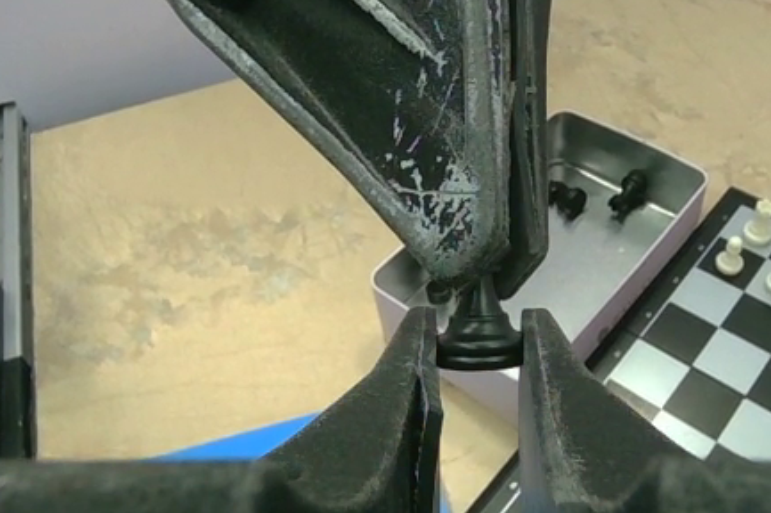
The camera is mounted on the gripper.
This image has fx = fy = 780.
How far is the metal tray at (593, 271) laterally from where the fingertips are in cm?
right: 6.7 centimetres

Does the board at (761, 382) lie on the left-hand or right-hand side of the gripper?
right

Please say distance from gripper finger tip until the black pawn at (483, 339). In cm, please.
2.4 centimetres

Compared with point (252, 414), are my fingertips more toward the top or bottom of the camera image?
top

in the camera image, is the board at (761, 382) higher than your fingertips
no

